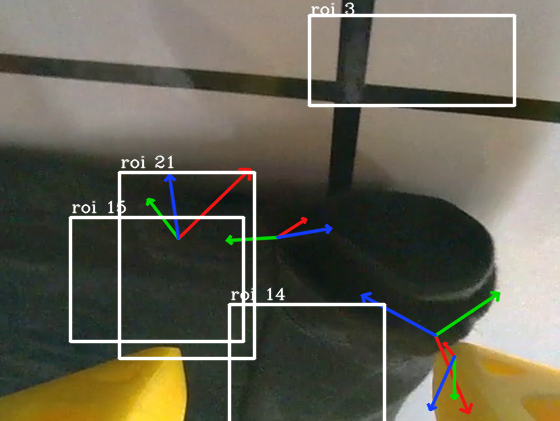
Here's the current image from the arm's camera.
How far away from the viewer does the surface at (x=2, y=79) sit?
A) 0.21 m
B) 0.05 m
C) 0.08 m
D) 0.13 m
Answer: C) 0.08 m
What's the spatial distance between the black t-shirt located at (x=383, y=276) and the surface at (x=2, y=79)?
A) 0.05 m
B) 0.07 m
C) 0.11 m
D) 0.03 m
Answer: B) 0.07 m
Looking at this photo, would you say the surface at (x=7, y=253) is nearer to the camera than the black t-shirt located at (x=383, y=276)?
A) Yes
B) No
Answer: B) No
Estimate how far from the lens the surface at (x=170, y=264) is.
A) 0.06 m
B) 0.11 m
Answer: B) 0.11 m
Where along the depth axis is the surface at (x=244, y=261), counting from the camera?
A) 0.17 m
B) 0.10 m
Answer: B) 0.10 m
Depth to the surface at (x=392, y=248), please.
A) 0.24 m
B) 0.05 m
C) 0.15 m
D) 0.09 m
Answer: D) 0.09 m
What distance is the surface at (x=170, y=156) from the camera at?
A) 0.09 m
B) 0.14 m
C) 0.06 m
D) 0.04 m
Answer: A) 0.09 m
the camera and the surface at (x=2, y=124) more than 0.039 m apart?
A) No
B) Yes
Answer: B) Yes
